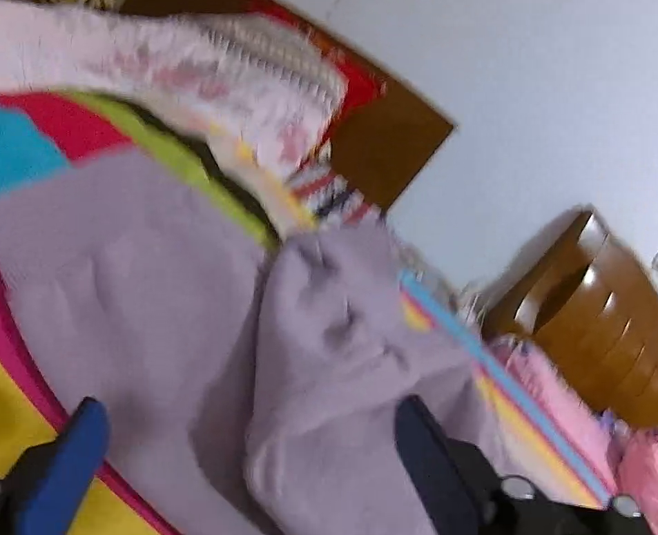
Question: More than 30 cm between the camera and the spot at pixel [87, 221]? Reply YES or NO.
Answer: NO

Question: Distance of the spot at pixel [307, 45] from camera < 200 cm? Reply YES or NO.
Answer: YES

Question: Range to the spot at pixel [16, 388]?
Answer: 13 cm

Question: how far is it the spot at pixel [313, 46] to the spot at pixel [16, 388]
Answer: 138 cm

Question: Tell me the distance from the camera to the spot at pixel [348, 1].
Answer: 144 cm

